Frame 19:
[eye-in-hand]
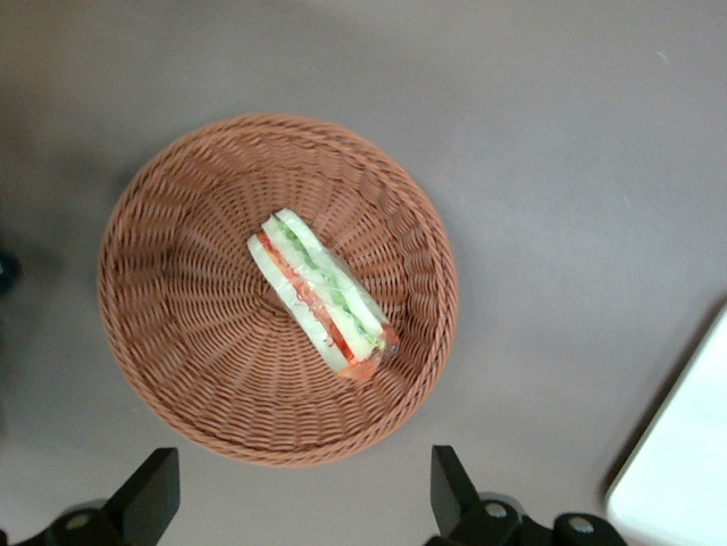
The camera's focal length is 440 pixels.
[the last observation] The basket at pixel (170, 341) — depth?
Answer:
39.9 centimeters.
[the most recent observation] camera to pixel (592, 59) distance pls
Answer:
36.5 centimeters.
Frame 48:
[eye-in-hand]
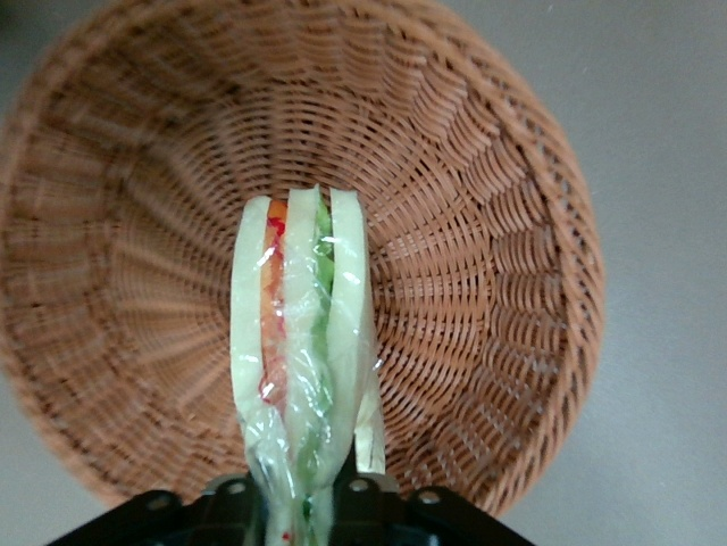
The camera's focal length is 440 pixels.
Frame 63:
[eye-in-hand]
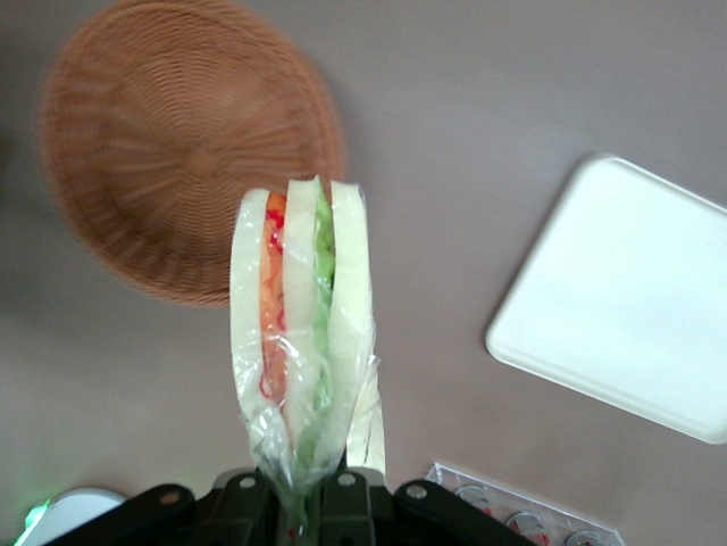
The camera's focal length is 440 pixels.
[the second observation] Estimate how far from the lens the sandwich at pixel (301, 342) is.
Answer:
12.4 centimeters.
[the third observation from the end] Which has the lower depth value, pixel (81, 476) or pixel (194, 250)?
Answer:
Pixel (194, 250).
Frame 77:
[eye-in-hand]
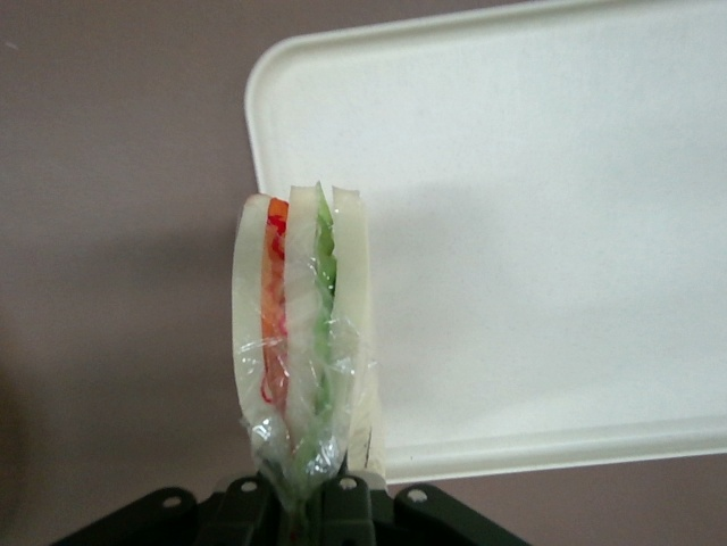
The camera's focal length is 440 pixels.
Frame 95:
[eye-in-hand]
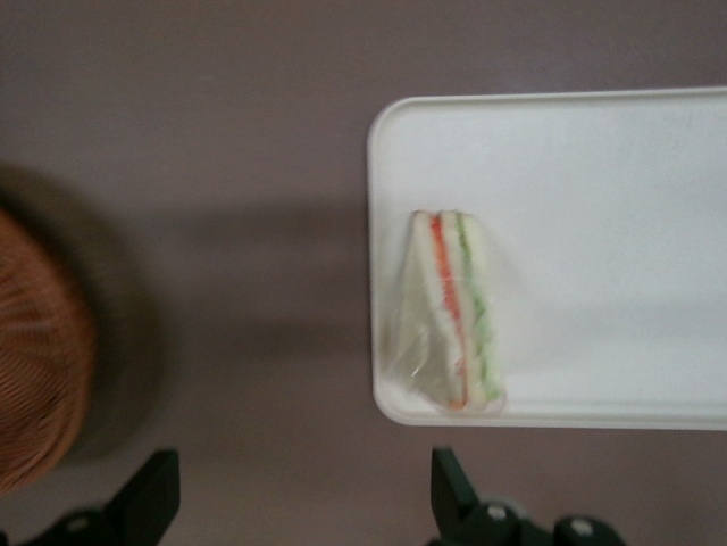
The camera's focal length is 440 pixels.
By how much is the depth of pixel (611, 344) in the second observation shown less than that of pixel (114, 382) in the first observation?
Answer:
18.7 centimeters.
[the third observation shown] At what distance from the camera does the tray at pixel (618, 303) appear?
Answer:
52.8 centimeters.
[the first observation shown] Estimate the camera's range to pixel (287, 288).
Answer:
32.0 centimeters.
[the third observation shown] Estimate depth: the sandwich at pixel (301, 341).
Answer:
13.1 centimeters.
